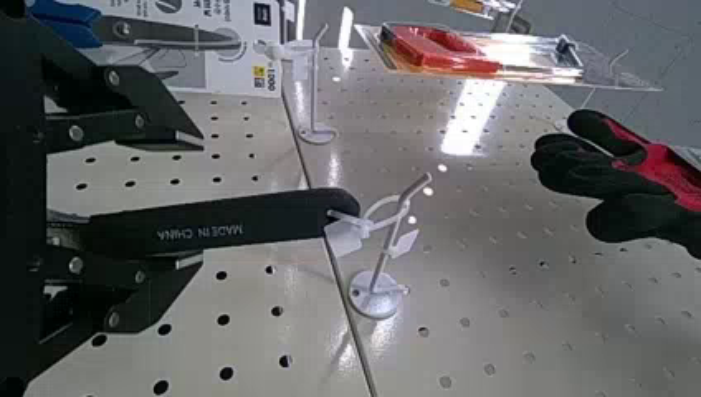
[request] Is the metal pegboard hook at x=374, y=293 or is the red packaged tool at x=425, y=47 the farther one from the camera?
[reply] red packaged tool
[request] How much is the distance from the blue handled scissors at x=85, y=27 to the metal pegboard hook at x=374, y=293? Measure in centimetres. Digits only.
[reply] 24.1
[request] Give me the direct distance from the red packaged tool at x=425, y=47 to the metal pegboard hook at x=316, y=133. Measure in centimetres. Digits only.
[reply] 12.0
